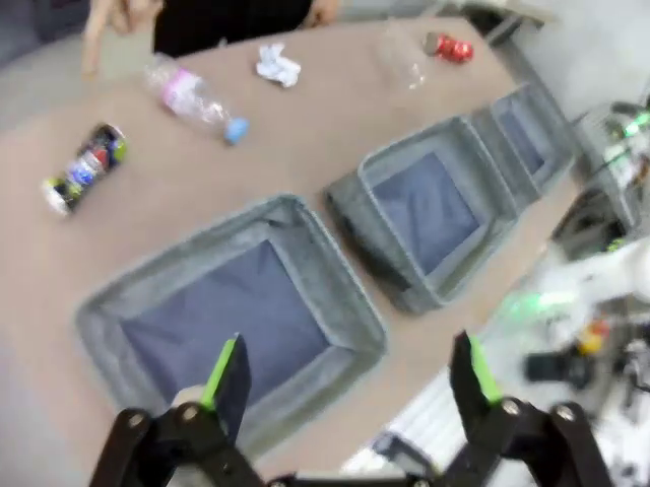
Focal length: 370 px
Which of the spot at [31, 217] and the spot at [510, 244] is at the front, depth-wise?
spot at [31, 217]
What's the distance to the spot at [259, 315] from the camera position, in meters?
0.428
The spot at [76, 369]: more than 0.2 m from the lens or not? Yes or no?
Yes
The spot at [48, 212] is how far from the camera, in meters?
0.350
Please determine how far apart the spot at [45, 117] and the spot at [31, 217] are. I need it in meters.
0.143
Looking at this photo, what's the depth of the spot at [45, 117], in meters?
0.364
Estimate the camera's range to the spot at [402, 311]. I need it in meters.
0.516
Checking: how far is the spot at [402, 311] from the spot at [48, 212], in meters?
0.491
